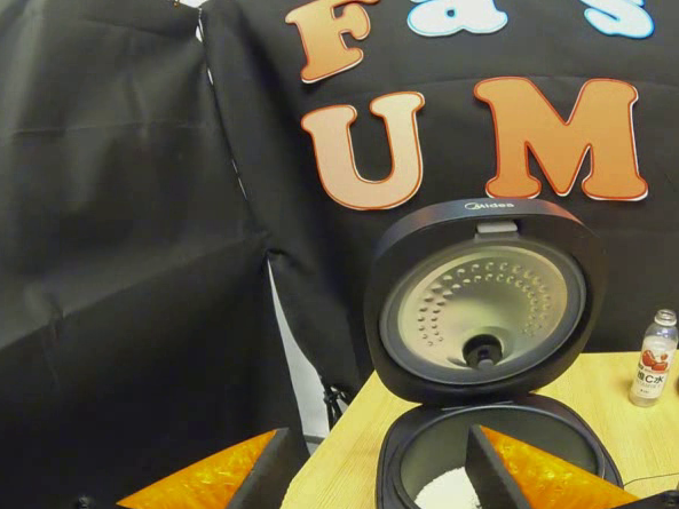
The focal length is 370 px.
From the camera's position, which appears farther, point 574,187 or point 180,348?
point 180,348

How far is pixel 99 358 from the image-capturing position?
1.730ft

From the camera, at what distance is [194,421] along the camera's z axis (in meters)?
0.733

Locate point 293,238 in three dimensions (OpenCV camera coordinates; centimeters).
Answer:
(-13.4, -5.4, 105.7)

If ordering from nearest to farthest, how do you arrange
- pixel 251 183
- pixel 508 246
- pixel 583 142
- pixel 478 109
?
pixel 508 246 < pixel 583 142 < pixel 478 109 < pixel 251 183

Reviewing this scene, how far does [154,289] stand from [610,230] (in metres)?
0.950

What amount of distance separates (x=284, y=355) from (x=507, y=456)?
1.121 meters

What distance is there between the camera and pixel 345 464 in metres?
0.496

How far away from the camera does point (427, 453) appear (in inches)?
13.55

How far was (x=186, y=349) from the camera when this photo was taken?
75.1 cm

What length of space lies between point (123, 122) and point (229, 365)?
735mm

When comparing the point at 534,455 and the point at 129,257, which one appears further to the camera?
the point at 129,257

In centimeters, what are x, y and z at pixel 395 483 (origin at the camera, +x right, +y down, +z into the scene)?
(4.9, 24.4, 27.9)

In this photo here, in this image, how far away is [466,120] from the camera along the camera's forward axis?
70.7cm

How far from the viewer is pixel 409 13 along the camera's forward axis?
692 millimetres

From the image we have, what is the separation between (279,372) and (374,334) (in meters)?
0.892

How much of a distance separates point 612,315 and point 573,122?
0.474 meters

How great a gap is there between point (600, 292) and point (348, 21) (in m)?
0.922

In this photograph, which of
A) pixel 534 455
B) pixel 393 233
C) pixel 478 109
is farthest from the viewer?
pixel 478 109

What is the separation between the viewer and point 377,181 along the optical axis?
34.04 inches

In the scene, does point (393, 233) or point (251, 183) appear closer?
point (393, 233)

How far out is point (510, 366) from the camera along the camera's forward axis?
1.155 feet

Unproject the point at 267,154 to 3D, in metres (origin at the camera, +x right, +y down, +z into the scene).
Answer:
(-0.211, -0.328, 1.012)
